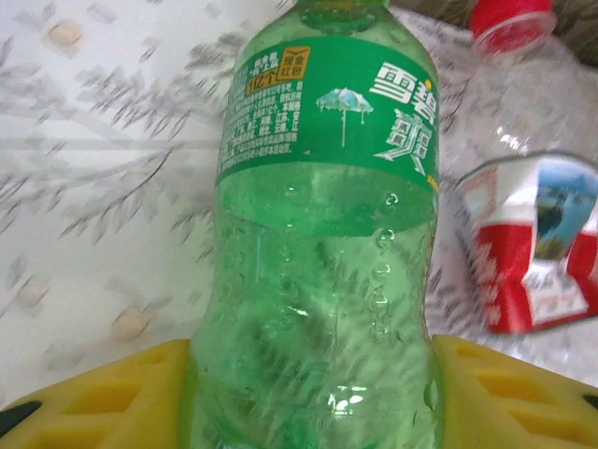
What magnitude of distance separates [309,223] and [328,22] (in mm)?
47

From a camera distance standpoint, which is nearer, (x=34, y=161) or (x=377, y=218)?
(x=377, y=218)

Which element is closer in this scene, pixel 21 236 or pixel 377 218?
pixel 377 218

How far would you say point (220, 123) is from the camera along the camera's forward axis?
0.436 feet

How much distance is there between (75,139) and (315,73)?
0.265 feet

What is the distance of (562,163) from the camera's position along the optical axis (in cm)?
12.9

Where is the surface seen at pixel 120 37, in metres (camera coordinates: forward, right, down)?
(0.125, -0.063, -0.065)

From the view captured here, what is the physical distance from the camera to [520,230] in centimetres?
12.4

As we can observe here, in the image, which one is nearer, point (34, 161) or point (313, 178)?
point (313, 178)

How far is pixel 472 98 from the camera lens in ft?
0.568

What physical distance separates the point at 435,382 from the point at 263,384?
0.040 metres

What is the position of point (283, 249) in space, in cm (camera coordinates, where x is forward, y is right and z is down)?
(7.4, -0.4, 0.5)

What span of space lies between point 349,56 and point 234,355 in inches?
2.66

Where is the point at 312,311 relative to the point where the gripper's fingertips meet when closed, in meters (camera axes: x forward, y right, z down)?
(-0.022, 0.000, -0.017)

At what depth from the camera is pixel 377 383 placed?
0.072 metres

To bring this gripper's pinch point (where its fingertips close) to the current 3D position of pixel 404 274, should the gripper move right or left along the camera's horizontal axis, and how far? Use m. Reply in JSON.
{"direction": "right", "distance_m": 0.020}

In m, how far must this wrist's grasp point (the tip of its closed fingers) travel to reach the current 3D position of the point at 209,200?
0.062

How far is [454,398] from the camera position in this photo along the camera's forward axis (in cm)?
7.4

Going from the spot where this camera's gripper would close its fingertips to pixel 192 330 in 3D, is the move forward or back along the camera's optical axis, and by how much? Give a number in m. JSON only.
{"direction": "forward", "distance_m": 0.018}

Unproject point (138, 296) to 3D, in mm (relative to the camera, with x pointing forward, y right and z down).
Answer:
(108, -49, 21)

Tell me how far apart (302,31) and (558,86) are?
133 mm

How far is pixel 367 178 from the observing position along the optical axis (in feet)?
0.246

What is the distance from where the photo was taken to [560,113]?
0.488ft

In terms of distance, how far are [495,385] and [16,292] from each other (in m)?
0.118

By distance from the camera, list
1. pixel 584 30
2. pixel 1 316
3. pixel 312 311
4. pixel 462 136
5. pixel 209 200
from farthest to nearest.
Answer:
pixel 584 30, pixel 462 136, pixel 209 200, pixel 1 316, pixel 312 311

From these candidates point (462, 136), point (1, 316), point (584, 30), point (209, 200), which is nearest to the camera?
point (1, 316)

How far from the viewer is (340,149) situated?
0.074 metres
